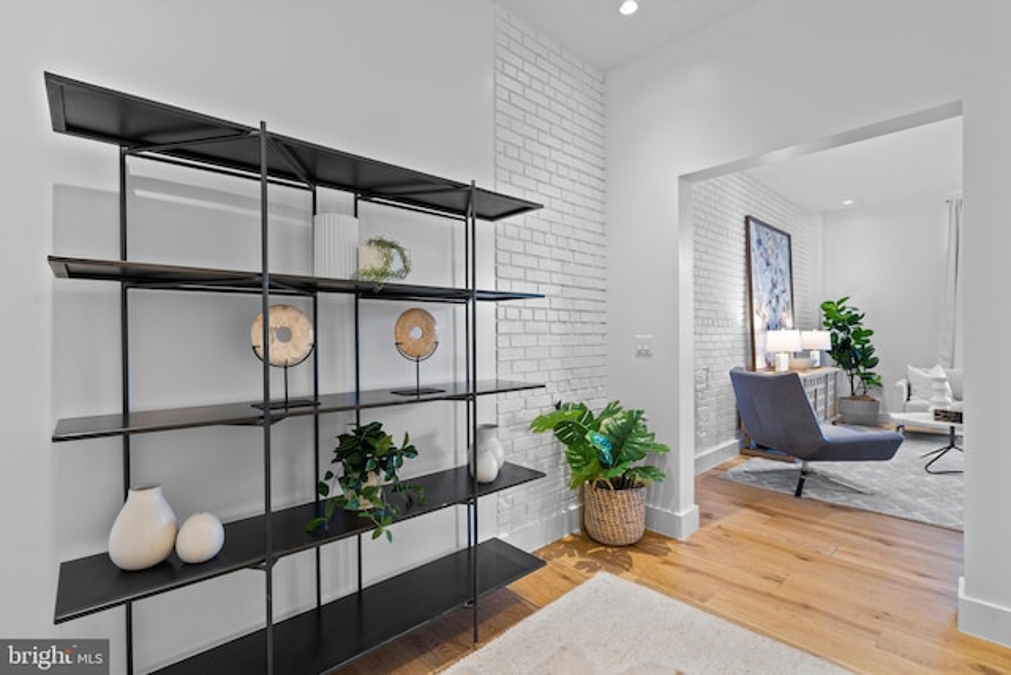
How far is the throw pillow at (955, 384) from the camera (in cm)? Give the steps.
Endpoints: (954, 368), (955, 401)
Physical span: about 35.0 cm
Span in pixels = sqrt((955 - 954)^2 + (401 - 368)^2) = 33 px
Focal length: about 470 px
Depth = focal length * physical span / span in pixels = 470 * 35.0 / 33 = 498.5 cm
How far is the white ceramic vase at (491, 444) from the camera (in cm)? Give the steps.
Endpoints: (491, 423), (499, 468)
Physical span: about 20.9 cm
Span in pixels = sqrt((499 - 491)^2 + (468 - 423)^2) = 46 px
Depth = focal length * physical span / span in pixels = 470 * 20.9 / 46 = 213.5 cm
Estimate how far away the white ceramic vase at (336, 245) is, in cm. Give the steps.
Endpoints: (336, 212), (336, 279)
Physical span: about 24.2 cm
Span in pixels = 279 - 212 = 67 px
Depth = focal length * physical span / span in pixels = 470 * 24.2 / 67 = 169.8 cm
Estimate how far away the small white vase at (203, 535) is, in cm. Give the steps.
Endpoints: (200, 512), (199, 563)
Physical span: about 14.4 cm
Span in pixels = sqrt((200 - 199)^2 + (563 - 512)^2) = 51 px
Depth = focal length * physical span / span in pixels = 470 * 14.4 / 51 = 132.7 cm
